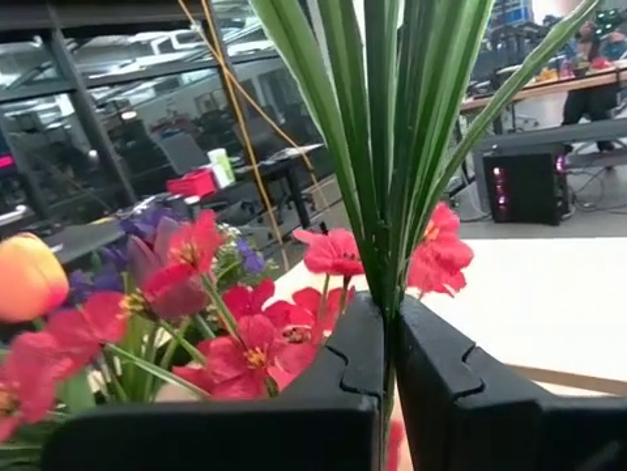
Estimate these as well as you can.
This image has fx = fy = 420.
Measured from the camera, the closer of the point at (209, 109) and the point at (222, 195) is the point at (222, 195).
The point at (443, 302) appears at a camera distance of 0.4 metres.
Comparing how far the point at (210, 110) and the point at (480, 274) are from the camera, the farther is the point at (210, 110).
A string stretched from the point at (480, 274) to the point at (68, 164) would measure 3.6 metres.
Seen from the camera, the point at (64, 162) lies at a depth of 3.4 metres.
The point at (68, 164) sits 3.4 metres from the camera.
